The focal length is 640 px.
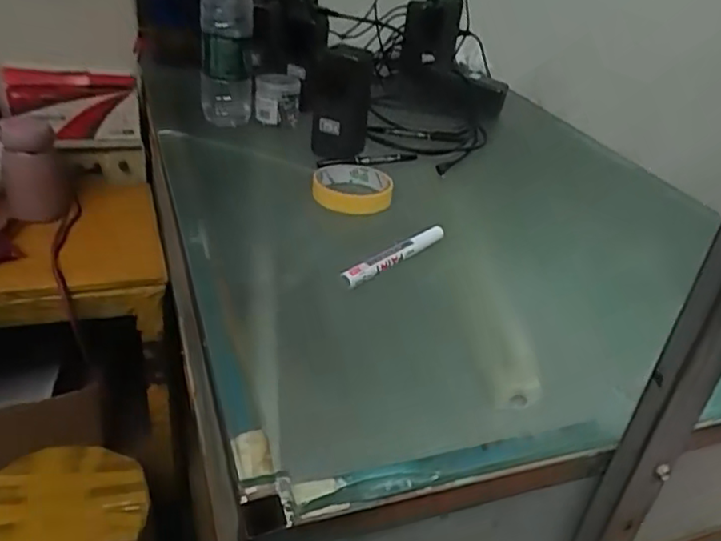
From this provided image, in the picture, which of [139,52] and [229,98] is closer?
[229,98]

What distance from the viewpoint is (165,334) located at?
3.005 feet

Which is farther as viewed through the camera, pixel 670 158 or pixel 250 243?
pixel 670 158

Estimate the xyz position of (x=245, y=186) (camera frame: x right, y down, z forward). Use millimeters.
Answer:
(-159, -115, 882)

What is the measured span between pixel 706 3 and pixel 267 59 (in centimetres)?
111.7

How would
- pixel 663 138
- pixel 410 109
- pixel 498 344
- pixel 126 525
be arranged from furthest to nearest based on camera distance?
pixel 663 138, pixel 410 109, pixel 126 525, pixel 498 344

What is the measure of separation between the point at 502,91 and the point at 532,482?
0.805m

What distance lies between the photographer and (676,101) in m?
1.726

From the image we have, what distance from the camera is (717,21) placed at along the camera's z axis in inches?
60.95

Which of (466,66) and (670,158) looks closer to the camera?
(466,66)

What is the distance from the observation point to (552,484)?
17.57 inches

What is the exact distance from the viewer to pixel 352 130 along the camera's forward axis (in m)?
0.886

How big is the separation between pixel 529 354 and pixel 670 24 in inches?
45.02

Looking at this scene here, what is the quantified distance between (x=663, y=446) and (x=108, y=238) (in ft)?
2.873

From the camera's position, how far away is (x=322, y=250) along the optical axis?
71.3 centimetres

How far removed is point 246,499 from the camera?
38.0 centimetres

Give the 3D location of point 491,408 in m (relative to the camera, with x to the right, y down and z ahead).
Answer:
(0.147, 0.155, 0.708)

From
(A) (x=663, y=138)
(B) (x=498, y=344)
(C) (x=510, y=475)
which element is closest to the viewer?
(C) (x=510, y=475)

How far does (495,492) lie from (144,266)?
75.2 cm

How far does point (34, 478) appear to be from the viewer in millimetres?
854

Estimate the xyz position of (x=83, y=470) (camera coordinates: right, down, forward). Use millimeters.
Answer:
(-374, 270, 873)

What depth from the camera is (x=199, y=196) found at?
0.937m

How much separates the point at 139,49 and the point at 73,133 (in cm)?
19.6
